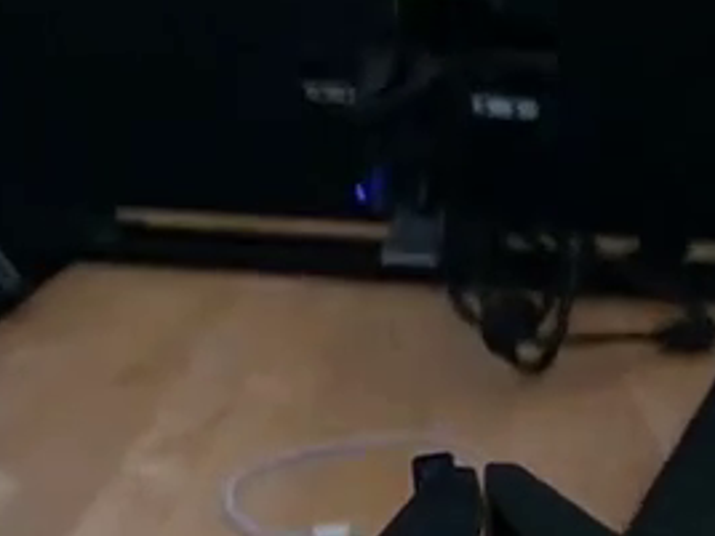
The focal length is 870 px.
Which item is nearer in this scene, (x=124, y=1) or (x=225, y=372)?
(x=225, y=372)

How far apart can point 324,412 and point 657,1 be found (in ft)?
2.490

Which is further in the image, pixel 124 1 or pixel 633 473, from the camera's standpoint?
pixel 124 1

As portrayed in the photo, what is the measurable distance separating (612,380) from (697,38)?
62.1 cm

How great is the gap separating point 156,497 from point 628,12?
2.851 ft

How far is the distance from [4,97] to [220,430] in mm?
1019

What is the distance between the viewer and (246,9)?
121.9 cm

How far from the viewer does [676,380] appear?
0.605 m

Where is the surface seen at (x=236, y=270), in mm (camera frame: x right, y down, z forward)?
(-111, 4, 805)

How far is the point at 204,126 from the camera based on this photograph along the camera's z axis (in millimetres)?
1278

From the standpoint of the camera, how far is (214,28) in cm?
123.9

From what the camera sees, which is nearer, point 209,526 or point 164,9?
point 209,526

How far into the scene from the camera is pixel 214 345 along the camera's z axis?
0.653 m

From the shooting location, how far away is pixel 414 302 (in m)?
0.740

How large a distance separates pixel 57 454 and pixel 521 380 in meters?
0.309

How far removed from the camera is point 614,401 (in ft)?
1.876

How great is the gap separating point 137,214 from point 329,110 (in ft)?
1.153

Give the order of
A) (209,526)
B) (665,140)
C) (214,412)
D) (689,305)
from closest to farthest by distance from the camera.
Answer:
(209,526) < (214,412) < (689,305) < (665,140)

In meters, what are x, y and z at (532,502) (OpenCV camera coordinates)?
(0.018, 0.025, 0.089)

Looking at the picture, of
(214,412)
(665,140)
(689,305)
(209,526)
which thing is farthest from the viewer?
(665,140)

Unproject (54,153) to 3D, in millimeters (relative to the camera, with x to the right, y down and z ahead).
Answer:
(-464, -173, 1370)

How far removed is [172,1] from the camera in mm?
1251

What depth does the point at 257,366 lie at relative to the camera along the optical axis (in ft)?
2.027
